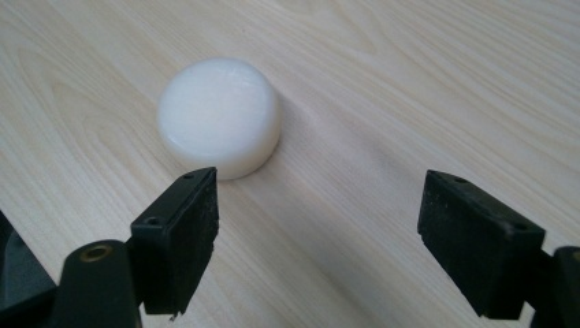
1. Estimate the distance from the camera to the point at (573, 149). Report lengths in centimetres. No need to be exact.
18 centimetres.
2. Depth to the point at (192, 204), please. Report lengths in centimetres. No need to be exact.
8 centimetres.
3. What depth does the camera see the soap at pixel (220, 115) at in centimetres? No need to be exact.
15 centimetres.
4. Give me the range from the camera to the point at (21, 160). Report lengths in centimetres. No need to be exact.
18 centimetres.
